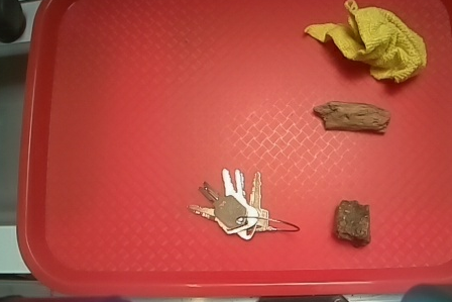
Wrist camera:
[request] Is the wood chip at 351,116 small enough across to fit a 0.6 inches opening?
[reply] no
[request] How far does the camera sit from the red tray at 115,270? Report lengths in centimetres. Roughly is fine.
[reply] roughly 29 centimetres
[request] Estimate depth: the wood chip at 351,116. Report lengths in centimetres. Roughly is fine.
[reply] roughly 30 centimetres
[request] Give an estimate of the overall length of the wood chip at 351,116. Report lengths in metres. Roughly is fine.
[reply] roughly 0.07 metres
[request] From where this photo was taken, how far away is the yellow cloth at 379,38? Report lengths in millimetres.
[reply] roughly 266 millimetres
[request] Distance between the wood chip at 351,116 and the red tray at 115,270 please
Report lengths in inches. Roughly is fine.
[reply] roughly 10 inches
